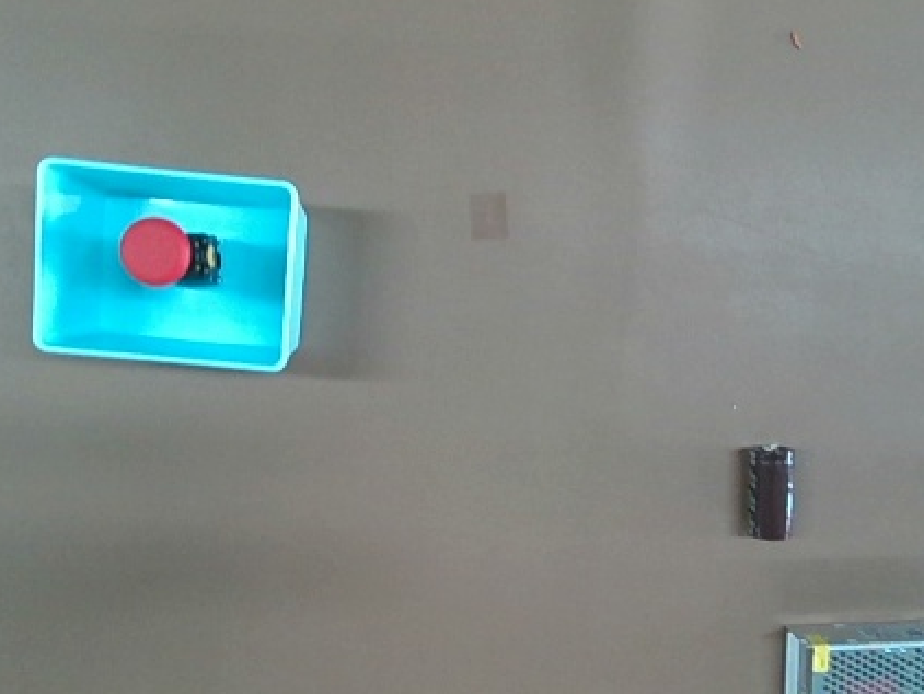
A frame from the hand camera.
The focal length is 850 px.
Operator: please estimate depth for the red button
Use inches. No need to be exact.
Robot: approximately 19 inches
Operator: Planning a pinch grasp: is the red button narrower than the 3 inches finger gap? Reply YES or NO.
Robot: YES
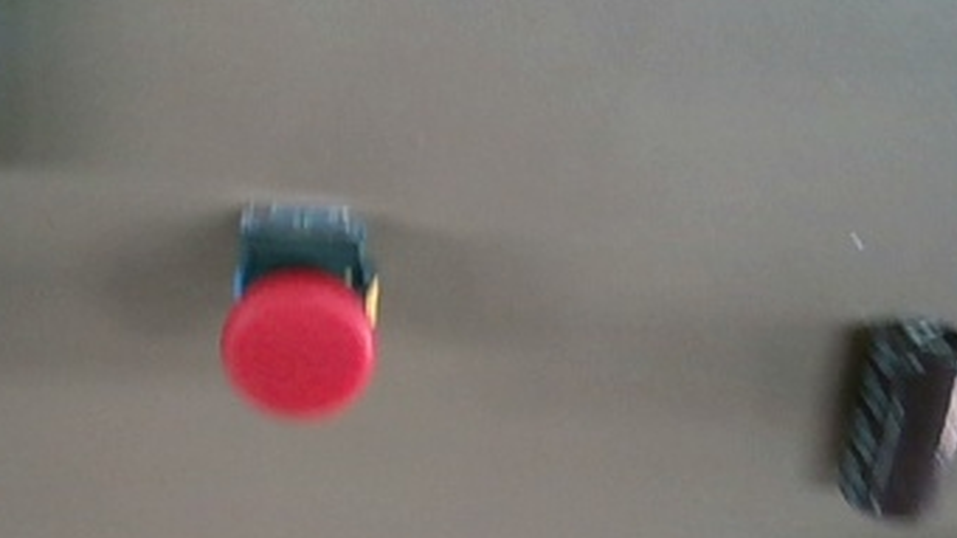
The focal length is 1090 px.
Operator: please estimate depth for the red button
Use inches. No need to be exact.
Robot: approximately 11 inches
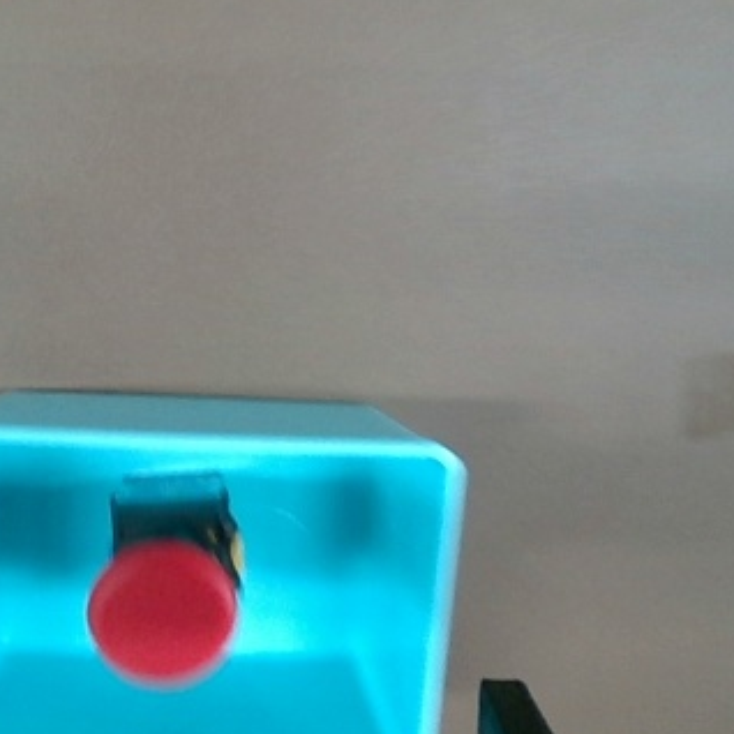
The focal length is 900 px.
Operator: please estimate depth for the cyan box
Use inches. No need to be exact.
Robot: approximately 12 inches
